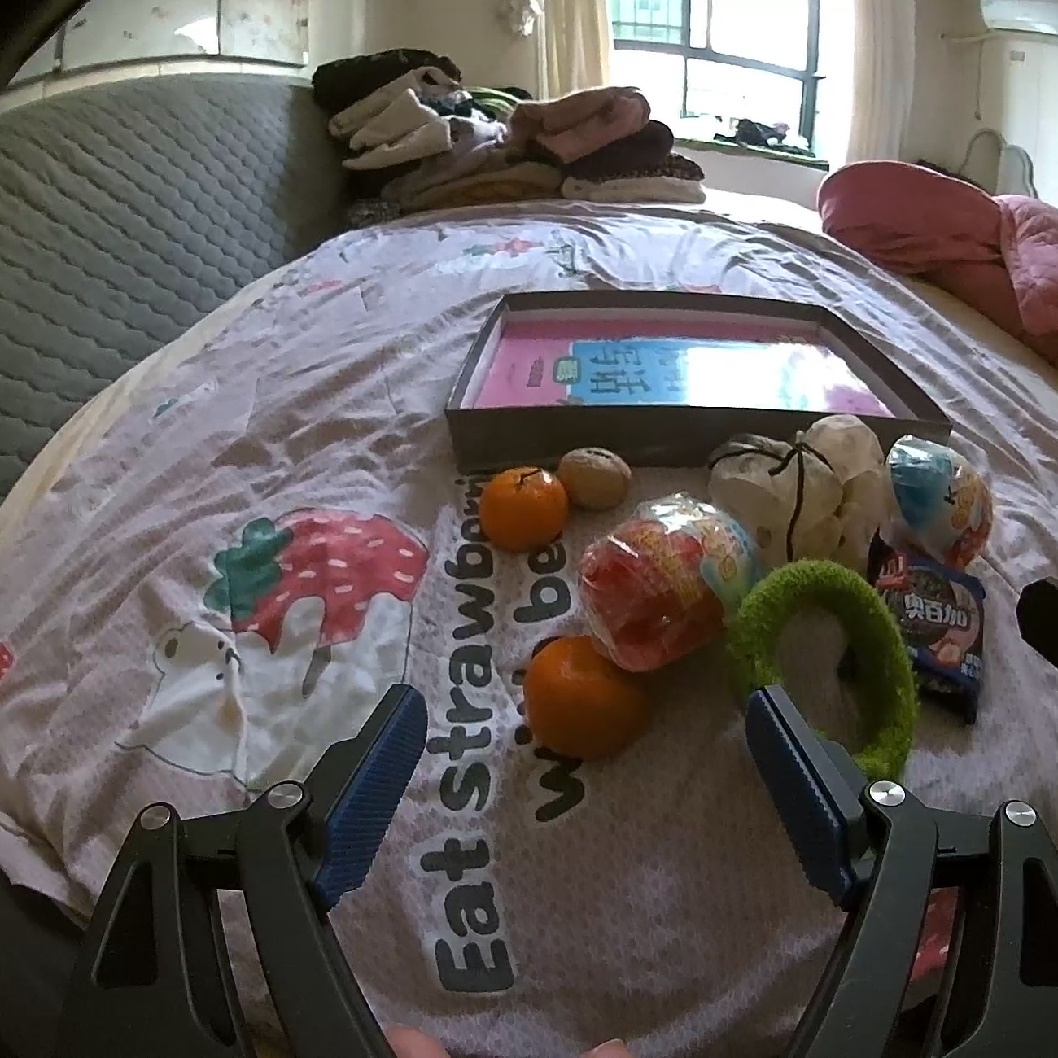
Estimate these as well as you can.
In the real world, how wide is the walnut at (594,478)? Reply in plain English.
To fit around the walnut at (594,478), the fingers should spread 3.2 cm.
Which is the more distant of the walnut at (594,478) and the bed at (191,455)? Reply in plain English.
Between the bed at (191,455) and the walnut at (594,478), the one that lies farther from the camera is the bed.
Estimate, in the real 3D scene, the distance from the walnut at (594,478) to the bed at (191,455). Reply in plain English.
Between the walnut at (594,478) and the bed at (191,455), the distance is 29.6 cm.
